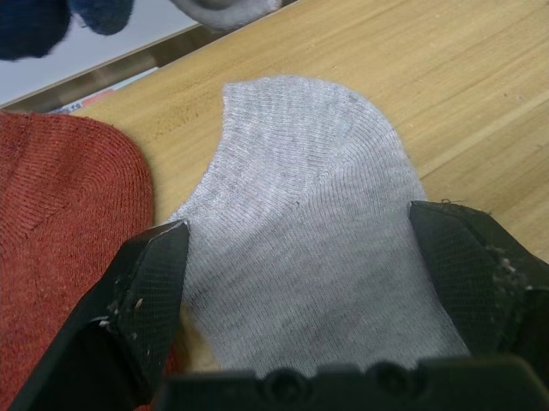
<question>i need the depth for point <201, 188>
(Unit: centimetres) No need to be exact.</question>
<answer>About 11 centimetres</answer>
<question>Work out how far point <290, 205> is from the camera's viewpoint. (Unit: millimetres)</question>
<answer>About 105 millimetres</answer>
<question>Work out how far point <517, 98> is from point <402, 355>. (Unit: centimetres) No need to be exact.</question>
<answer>About 10 centimetres</answer>
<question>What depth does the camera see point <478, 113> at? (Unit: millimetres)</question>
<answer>About 121 millimetres</answer>
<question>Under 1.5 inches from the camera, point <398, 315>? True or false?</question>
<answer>False</answer>
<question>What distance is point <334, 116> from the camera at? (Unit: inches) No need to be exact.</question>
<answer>About 5 inches</answer>
